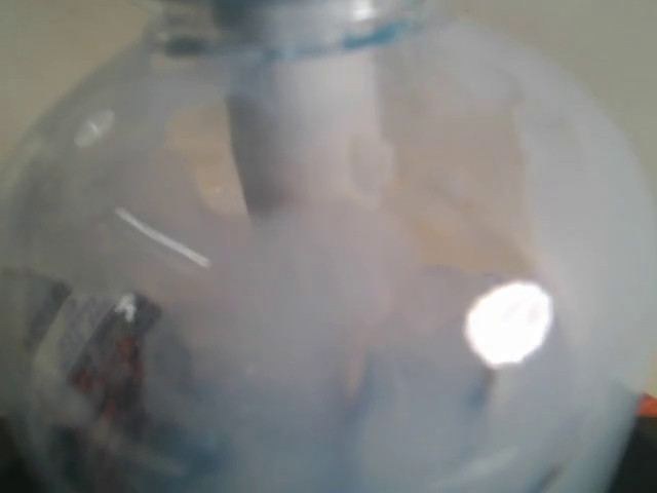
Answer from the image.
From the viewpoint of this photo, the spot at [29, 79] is 16.8 inches away.
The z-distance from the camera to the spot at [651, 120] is 14.4 inches.
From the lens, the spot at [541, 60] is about 15.4 inches away.
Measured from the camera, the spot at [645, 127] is 14.5 inches away.
